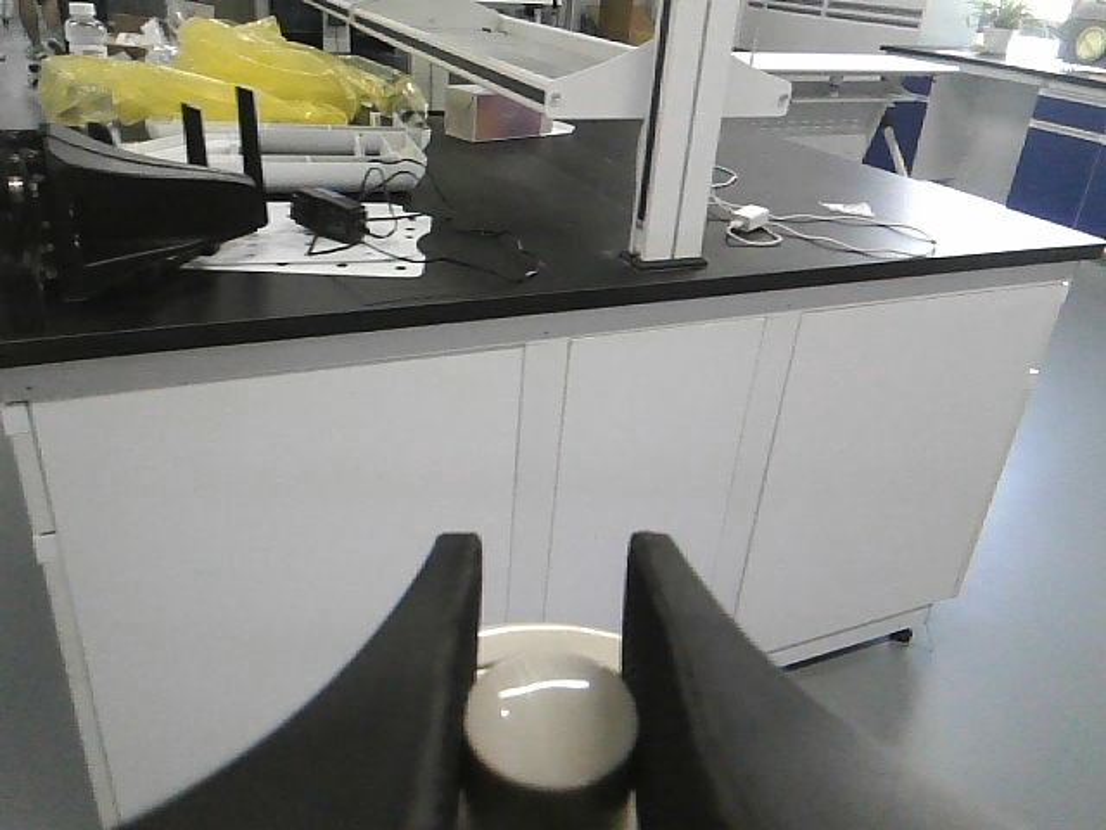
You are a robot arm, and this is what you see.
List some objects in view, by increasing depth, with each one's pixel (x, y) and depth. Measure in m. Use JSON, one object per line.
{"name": "black power adapter", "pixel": [324, 211], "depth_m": 1.080}
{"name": "yellow plastic bag", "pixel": [71, 90], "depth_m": 1.405}
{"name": "yellow plastic bag", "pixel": [370, 87], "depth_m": 1.536}
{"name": "yellow plastic bag", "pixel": [256, 56], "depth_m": 1.546}
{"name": "cardboard box", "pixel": [472, 113], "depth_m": 1.679}

